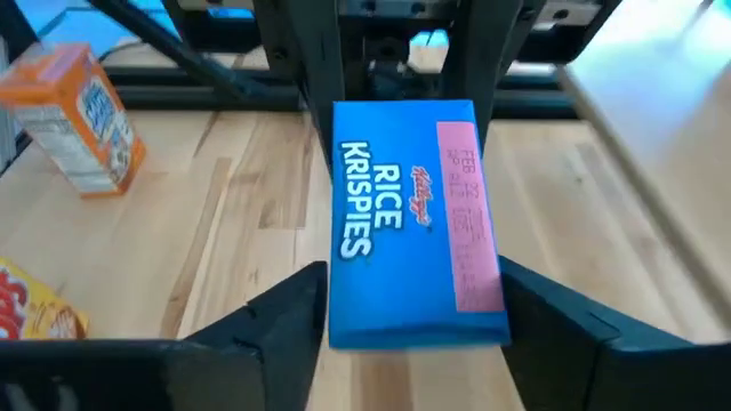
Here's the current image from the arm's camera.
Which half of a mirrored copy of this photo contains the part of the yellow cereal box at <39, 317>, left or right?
right
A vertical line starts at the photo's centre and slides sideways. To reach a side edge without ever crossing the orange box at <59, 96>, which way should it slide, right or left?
right
